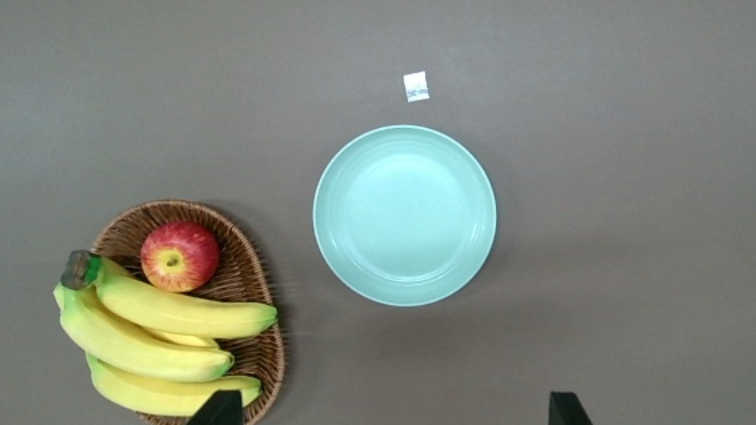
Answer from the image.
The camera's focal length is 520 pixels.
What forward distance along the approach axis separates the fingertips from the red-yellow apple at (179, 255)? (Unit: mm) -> about 363 mm
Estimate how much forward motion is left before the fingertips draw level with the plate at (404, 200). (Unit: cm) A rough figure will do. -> about 42 cm
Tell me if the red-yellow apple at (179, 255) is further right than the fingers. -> no
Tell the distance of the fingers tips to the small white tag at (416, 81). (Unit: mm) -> about 447 mm
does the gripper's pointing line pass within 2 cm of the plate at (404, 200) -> no
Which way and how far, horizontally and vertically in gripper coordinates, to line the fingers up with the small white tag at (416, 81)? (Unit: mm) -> left: 6 mm, then up: 163 mm
